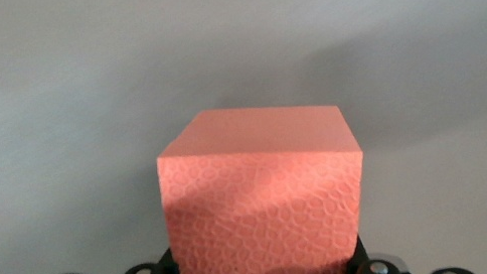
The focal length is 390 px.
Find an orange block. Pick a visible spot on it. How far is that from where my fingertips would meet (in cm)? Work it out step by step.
Where the fingertips would meet: pixel (270, 230), depth ≈ 16.4 cm
Orange block: pixel (261, 182), depth ≈ 11.1 cm
Forward = object depth − fingertip depth = 11.1 − 16.4 = -5.3 cm
Right of the fingertips ≈ 0.1 cm
Down from the fingertips ≈ -3.3 cm
Distance = √(forward² + right² + down²) = √((-5.3)² + 0.1² + (-3.3)²) = 6.2 cm
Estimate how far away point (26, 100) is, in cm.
24.2
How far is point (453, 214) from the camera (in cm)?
25.4
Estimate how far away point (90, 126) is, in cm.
24.4
